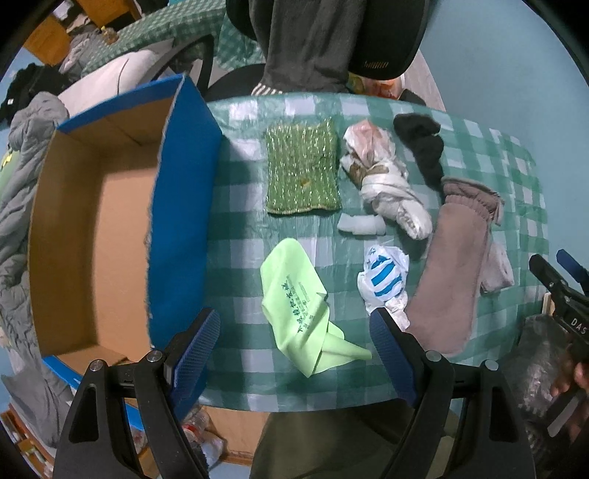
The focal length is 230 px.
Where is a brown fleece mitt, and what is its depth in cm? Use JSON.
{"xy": [440, 310], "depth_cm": 19.5}
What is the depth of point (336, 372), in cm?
22.4
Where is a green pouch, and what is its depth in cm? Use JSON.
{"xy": [295, 308], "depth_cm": 21.5}
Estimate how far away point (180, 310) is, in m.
0.167
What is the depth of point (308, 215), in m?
0.232
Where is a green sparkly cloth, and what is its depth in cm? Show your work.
Position in the image: (301, 150)
Opposite edges: (268, 170), (337, 165)
Apparent size = √((337 - 268)² + (170 - 165)²) = 69 px
True size ≈ 7.2 cm
Depth = focal length × true size / apparent size = 230 × 7.2 / 69 = 24.0 cm
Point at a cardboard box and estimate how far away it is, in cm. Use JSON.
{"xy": [117, 238], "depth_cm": 23.2}
